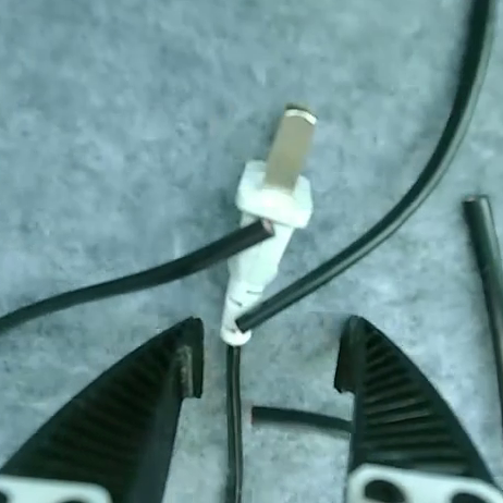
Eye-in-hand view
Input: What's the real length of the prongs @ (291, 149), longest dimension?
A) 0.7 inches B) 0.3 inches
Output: A) 0.7 inches
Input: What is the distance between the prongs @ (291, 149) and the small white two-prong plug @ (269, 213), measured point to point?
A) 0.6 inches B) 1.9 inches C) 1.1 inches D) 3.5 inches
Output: A) 0.6 inches
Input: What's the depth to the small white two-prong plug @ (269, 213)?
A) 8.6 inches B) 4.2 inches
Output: B) 4.2 inches
